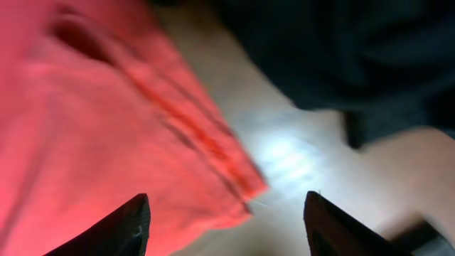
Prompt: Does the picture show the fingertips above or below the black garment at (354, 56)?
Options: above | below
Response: below

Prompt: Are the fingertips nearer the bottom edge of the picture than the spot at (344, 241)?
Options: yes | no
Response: no

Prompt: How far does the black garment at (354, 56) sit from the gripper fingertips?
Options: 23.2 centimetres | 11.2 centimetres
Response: 11.2 centimetres

